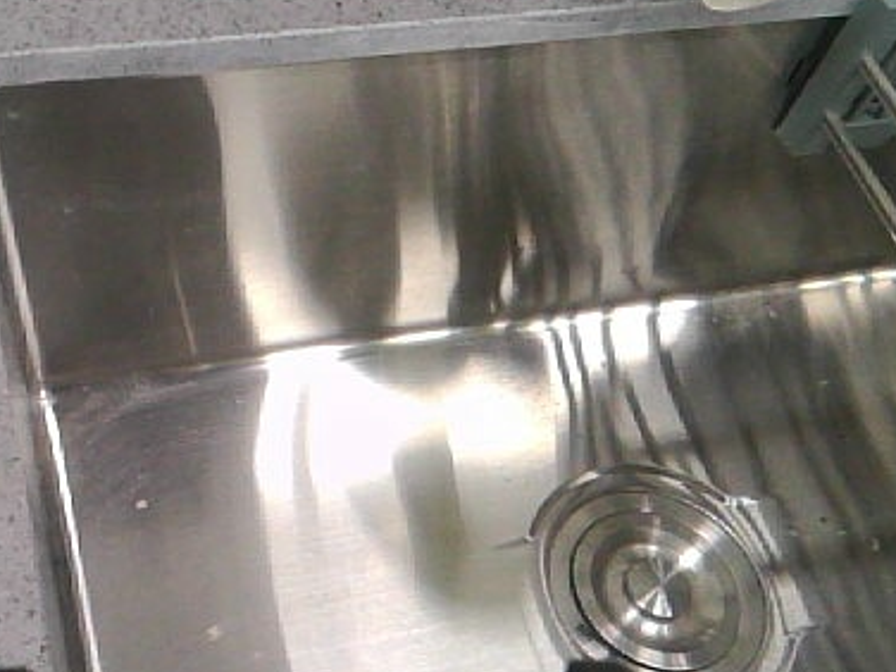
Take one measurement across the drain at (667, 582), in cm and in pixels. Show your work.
Actual size: about 13.9 cm
Endpoints: (535, 520), (796, 643)
Size in pixels = sqrt((796 - 535)^2 + (643 - 520)^2) = 289 px
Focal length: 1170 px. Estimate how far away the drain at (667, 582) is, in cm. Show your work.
Distance = focal length * actual size / size in pixels = 1170 * 13.9 / 289 = 56.3 cm
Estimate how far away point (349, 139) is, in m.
0.495
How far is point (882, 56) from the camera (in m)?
0.515
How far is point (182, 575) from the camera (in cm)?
54.8
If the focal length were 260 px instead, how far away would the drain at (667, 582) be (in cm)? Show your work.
Distance = focal length * actual size / size in pixels = 260 * 13.9 / 289 = 12.5 cm
